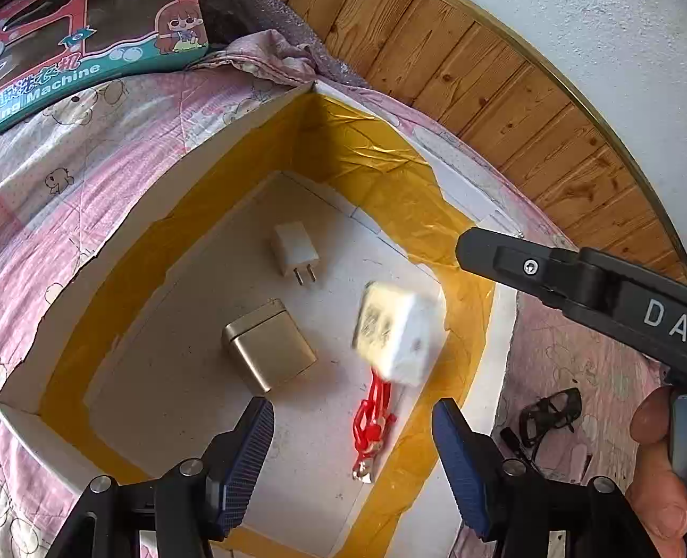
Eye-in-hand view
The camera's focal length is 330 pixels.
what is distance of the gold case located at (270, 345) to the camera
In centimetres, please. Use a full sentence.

Looking through the camera, the gold case located at (270, 345) is about 20.9 cm away.

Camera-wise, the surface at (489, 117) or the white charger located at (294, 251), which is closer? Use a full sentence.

Comparing the surface at (489, 117) with the white charger located at (294, 251), the nearer to the camera is the white charger located at (294, 251).

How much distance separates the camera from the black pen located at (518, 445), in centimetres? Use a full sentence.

The distance from the camera to the black pen located at (518, 445) is 29.4 cm.

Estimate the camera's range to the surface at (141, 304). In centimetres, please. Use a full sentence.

The z-distance from the camera to the surface at (141, 304) is 20.4 cm.

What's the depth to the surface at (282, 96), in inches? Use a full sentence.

In this image, the depth of the surface at (282, 96) is roughly 8.4 in.

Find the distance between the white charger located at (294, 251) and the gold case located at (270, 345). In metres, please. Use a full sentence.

A straight line from the white charger located at (294, 251) to the gold case located at (270, 345) would be 0.097 m long.

